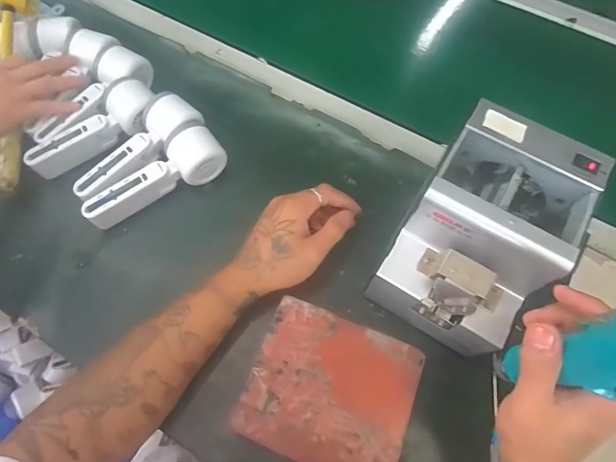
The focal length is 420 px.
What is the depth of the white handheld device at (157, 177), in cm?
47.6
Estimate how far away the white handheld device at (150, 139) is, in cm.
48.8
